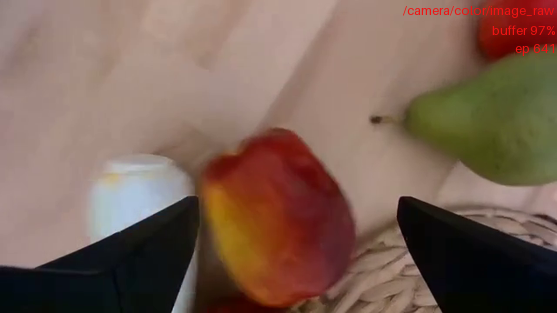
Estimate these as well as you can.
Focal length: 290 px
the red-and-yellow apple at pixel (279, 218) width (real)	6.4 centimeters.
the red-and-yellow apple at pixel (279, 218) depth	11.7 centimeters.
